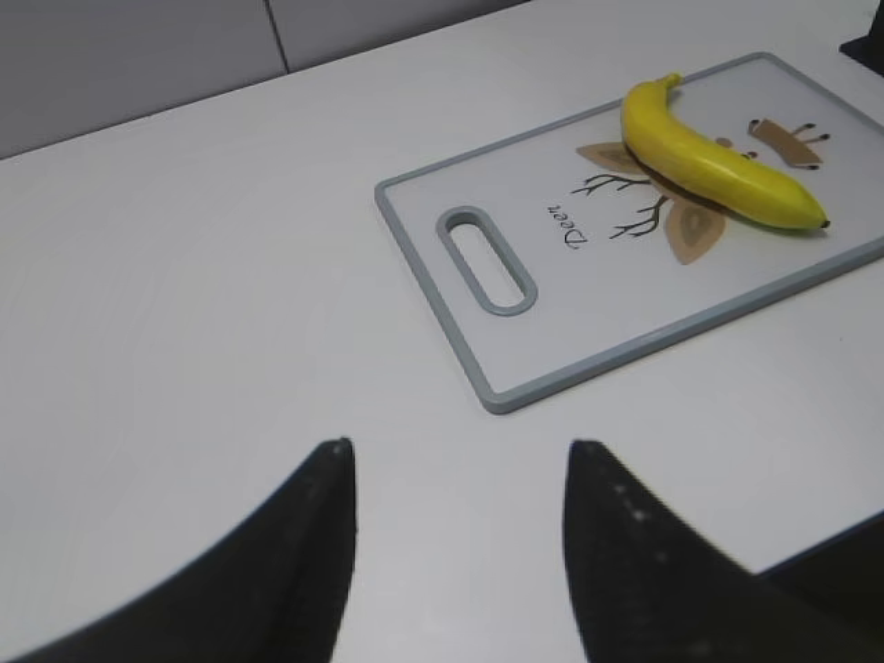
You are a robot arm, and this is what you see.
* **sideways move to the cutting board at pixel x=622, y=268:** Right by 110 mm
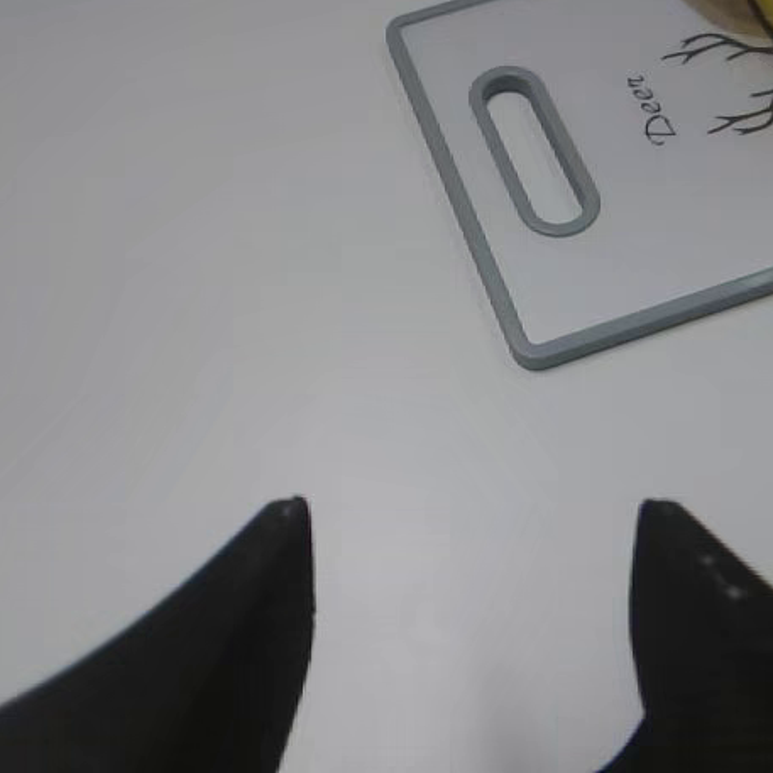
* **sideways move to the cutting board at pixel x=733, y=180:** Right by 128 mm
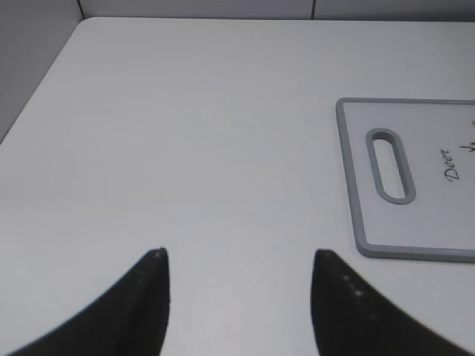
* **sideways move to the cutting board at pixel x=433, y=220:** Right by 191 mm
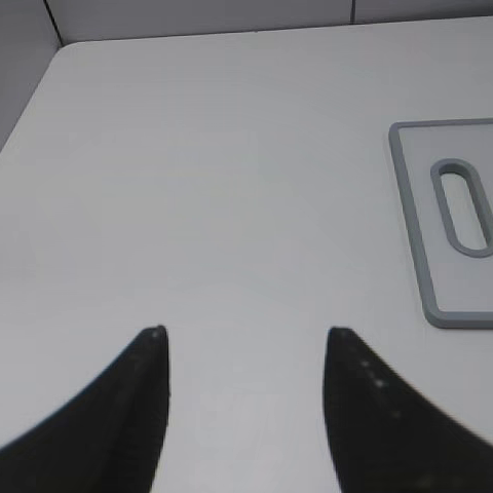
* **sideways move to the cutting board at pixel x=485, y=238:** Right by 193 mm
